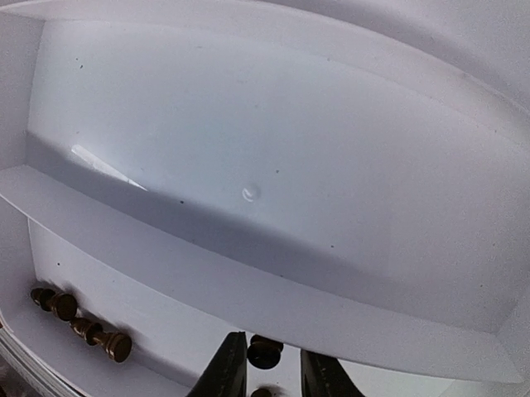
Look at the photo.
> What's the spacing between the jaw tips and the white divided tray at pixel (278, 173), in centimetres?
I'd put it at 6.2 cm.
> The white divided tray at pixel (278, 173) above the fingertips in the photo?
Yes.
